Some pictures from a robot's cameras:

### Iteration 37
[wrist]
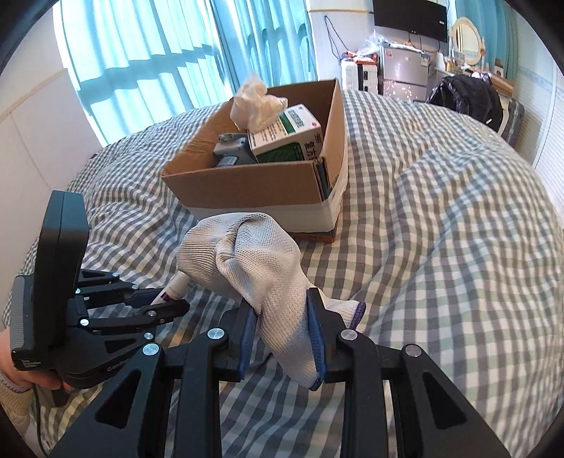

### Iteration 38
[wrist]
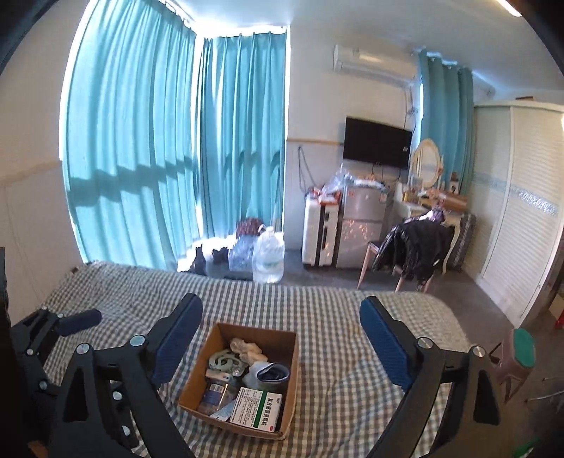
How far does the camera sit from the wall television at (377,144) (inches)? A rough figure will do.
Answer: 73 inches
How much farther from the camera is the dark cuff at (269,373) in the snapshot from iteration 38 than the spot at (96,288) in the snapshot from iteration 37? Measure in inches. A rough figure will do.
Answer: 7 inches
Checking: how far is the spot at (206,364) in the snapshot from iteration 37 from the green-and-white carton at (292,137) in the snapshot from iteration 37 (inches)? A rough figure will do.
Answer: 8 inches
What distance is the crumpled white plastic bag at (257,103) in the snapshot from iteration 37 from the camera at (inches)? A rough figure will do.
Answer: 8 inches
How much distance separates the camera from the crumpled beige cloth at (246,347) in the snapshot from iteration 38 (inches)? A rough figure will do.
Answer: 17 inches
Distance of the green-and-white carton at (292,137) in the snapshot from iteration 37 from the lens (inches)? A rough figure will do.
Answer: 8 inches
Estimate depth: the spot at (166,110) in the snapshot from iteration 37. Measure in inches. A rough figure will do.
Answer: 44 inches
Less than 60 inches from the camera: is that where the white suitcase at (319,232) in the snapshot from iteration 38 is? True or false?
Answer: False
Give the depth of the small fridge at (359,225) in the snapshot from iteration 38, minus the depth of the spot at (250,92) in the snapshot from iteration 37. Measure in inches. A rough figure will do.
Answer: 67 inches
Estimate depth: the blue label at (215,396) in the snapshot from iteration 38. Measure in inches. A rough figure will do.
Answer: 13 inches
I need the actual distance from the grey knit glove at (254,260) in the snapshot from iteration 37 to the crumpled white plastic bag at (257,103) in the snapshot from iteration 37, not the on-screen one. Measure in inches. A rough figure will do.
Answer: 7 inches
